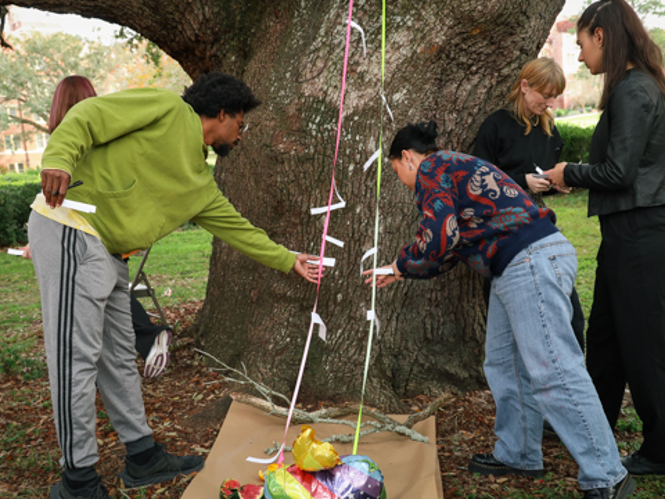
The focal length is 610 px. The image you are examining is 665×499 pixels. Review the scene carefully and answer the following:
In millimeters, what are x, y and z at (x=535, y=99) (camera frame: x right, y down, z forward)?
(1080, -800, 3246)

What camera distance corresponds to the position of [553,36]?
57851 mm

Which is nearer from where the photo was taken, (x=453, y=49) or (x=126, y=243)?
(x=126, y=243)

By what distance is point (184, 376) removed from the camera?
400cm

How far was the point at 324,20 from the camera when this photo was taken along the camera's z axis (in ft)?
11.5

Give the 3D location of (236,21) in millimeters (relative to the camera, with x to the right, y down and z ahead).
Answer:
(-622, -1470, 3918)

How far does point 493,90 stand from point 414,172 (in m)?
1.25

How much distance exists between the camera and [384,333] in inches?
138

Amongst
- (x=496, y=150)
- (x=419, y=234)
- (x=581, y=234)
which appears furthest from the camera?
(x=581, y=234)

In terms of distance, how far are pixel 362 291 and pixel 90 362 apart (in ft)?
4.95

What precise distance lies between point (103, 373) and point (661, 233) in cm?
260

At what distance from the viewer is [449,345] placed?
12.0ft

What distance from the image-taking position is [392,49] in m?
3.43

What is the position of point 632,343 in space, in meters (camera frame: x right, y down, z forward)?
(1.34, 0.42, 2.74)

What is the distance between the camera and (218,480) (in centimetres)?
271

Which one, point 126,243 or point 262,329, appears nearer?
point 126,243

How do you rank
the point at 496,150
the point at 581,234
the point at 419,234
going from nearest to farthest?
the point at 419,234 < the point at 496,150 < the point at 581,234

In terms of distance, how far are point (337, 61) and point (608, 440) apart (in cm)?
236

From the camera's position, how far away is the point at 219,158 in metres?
4.12

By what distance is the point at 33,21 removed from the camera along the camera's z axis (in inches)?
2059

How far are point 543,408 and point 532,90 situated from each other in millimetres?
1682

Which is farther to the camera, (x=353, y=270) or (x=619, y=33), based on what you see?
(x=353, y=270)

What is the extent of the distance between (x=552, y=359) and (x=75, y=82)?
2.59m
